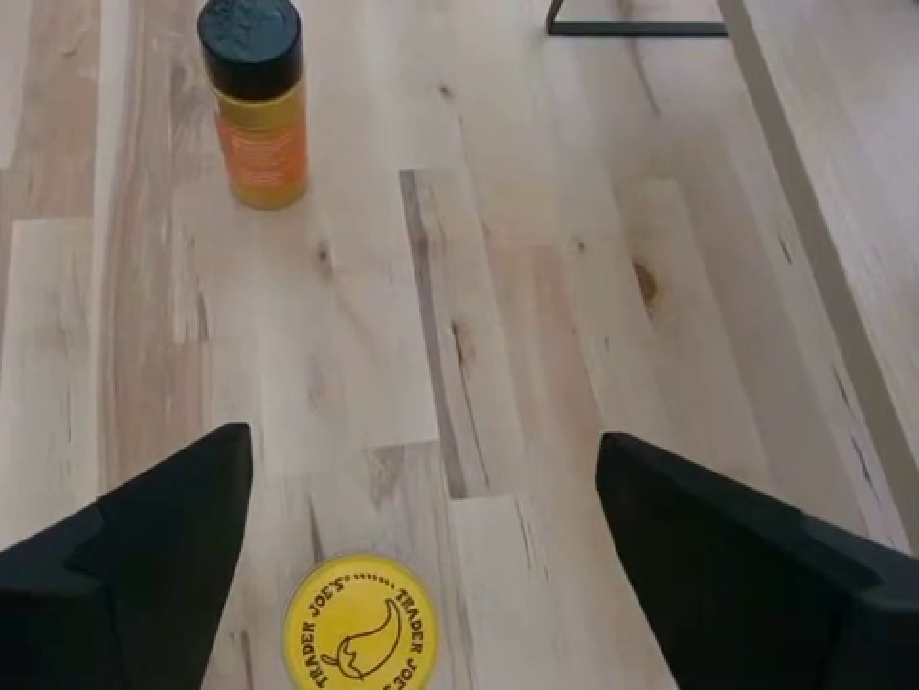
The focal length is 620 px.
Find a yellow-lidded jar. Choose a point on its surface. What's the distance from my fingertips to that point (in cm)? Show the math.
Where the fingertips would meet: pixel (430, 455), depth ≈ 10.9 cm
Yellow-lidded jar: pixel (366, 627), depth ≈ 19.2 cm
Ahead = object depth - fingertip depth = 19.2 - 10.9 = 8.3 cm
Right of the fingertips ≈ -1.2 cm
Down from the fingertips ≈ 6.8 cm
Straight-line distance = sqrt(ahead^2 + right^2 + down^2) = sqrt(8.3^2 + (-1.2)^2 + 6.8^2) = 10.8 cm
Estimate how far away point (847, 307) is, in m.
0.204
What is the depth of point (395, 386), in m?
0.333
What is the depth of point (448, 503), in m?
0.315
